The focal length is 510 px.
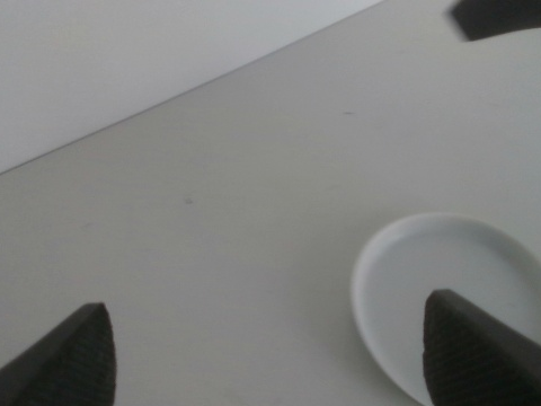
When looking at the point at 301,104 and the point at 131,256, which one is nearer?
the point at 131,256

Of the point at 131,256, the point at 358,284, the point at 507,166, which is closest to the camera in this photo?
the point at 358,284

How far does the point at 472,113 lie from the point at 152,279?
1.397ft

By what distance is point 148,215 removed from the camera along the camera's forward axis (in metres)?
0.557

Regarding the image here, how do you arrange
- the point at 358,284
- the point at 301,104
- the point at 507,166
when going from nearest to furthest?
the point at 358,284
the point at 507,166
the point at 301,104

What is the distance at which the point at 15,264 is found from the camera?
52.6 cm

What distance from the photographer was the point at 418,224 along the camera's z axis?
0.513m

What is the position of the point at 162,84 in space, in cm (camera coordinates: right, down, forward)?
(-13.1, -14.5, 62.1)

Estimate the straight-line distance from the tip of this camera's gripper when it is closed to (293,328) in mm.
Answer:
370

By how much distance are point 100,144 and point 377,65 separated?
1.227 feet

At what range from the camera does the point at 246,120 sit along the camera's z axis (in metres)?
0.639

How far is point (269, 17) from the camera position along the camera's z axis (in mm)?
638

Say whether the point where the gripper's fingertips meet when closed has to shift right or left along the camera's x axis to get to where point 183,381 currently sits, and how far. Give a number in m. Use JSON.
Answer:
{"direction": "left", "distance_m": 0.078}

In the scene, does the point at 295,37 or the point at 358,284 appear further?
the point at 295,37

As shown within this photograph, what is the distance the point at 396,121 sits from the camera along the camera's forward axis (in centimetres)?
63.3

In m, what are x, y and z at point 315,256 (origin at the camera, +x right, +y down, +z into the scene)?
(0.046, 0.055, 0.525)

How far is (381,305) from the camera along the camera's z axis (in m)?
0.473

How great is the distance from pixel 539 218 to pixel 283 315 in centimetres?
28.6

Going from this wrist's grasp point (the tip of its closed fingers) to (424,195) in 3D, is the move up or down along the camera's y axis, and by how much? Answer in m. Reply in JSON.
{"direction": "up", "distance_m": 0.039}

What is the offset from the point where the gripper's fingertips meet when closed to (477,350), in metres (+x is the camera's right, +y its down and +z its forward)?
(0.037, -0.004, -0.024)

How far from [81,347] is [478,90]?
25.69 inches

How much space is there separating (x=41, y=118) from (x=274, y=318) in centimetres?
33.9

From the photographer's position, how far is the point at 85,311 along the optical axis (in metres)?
0.107

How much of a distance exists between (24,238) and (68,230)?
4.7 centimetres

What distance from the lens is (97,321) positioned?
0.105 meters

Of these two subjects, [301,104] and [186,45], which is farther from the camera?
[301,104]

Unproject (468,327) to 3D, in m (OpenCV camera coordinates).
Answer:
(0.037, 0.024, 0.098)
